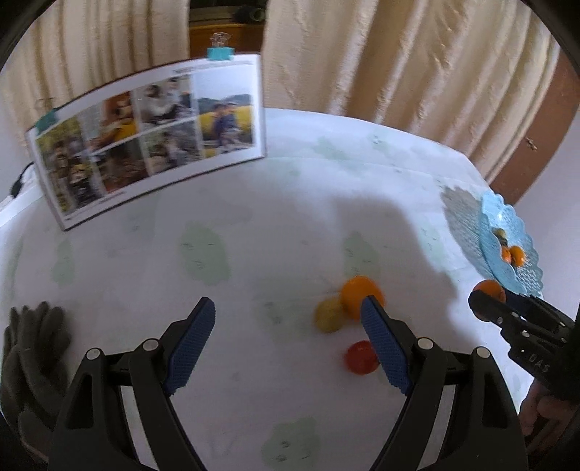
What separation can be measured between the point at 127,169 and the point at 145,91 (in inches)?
3.51

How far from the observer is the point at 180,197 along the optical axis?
229 millimetres

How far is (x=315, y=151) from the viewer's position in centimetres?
30.8

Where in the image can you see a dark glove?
[30,347]

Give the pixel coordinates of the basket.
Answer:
[522, 268]

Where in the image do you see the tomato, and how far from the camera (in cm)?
(360, 357), 14.5 cm

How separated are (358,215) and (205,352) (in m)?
0.214

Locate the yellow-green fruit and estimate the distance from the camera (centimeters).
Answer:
(328,319), 16.2 centimeters

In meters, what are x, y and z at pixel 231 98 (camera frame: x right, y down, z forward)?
(-0.064, -0.161, 0.212)

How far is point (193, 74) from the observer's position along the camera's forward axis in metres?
0.172

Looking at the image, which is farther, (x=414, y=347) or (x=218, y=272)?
(x=218, y=272)

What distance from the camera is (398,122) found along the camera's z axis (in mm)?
588

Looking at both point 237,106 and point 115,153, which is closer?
point 115,153

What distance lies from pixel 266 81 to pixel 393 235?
0.481m

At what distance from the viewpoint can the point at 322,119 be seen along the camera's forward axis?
33.4 cm

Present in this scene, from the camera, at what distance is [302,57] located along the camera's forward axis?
414 millimetres

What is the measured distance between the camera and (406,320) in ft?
0.617

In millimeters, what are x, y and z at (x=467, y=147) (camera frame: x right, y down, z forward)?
(745, -379, 637)

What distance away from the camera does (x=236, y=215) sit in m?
0.226

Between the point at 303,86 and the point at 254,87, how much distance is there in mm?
358

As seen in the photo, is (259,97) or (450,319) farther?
(259,97)

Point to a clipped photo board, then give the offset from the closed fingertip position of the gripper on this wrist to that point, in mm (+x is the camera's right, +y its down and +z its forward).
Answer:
[144, 141], offset (-154, -140, 59)
